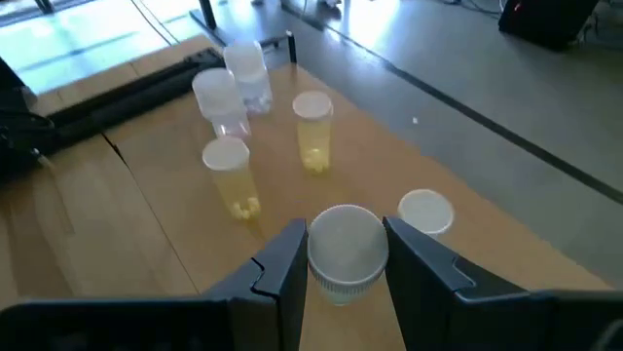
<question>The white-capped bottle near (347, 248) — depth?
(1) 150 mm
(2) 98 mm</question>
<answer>2</answer>
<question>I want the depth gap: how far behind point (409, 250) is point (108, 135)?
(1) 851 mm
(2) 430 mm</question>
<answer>2</answer>
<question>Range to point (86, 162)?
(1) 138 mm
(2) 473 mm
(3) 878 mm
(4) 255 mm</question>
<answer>2</answer>
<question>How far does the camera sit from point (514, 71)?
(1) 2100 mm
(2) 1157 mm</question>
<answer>1</answer>
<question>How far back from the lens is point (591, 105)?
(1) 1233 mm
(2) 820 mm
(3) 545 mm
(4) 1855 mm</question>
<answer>4</answer>
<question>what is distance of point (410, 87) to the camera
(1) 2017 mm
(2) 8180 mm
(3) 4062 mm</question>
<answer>1</answer>
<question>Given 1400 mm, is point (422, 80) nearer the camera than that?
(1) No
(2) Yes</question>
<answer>1</answer>
